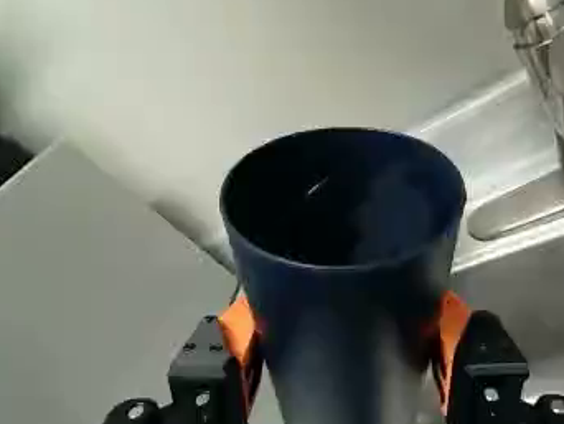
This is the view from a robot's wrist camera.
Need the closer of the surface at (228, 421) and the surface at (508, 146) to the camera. The surface at (228, 421).
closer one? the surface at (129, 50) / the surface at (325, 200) The surface at (325, 200).
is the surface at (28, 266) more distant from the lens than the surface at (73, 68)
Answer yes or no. No.
